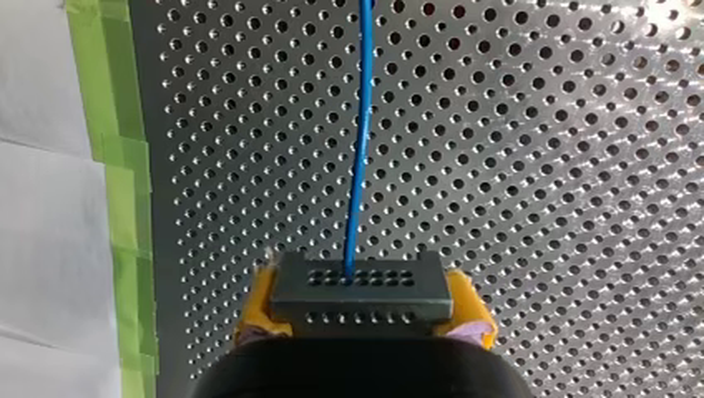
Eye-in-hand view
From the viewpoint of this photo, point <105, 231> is 18.0 inches away.
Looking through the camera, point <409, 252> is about 16.4 inches away.
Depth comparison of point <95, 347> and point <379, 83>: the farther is point <95, 347>.
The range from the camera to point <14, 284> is 20.4 inches.
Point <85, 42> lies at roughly 15.0 inches from the camera.
